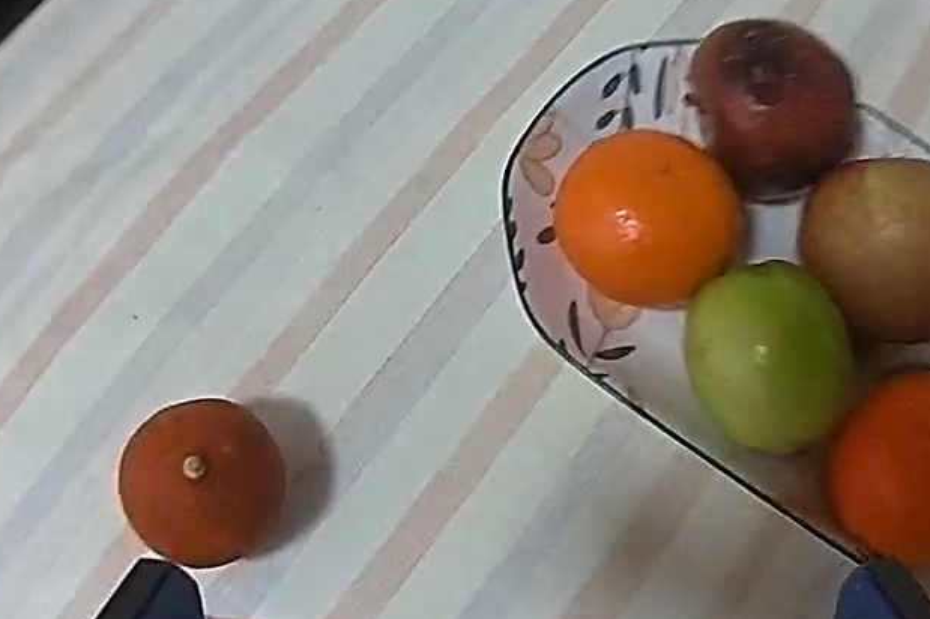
Suppose you stand behind the camera facing the same way. Which shoulder, left or right, is the green apple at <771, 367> farther from? left
If a box is put right beside the dull brown-orange fruit at <203, 469> on its left-hand side in the picture, is it horizontally closer to the green apple than the dull brown-orange fruit at <203, 469> is? no
If this photo were rotated 180 degrees, which would then sit nearer the bottom edge, the dull brown-orange fruit at <203, 469> or the green apple? the green apple
